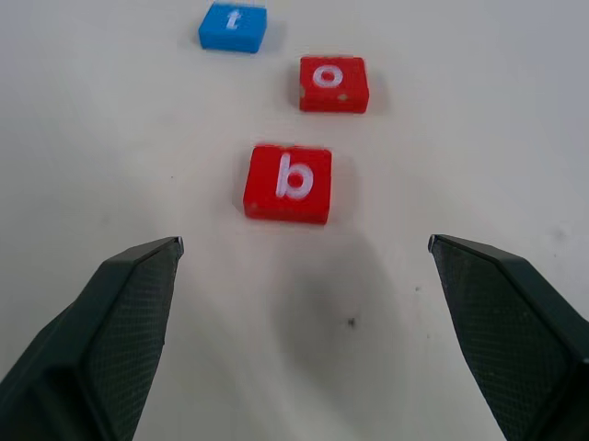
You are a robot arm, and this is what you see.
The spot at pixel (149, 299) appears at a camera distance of 8 cm.
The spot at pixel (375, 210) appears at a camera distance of 14 cm.
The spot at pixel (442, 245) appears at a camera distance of 10 cm.
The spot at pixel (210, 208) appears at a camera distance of 14 cm.
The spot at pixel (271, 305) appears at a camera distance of 12 cm.
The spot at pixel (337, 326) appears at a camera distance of 12 cm.
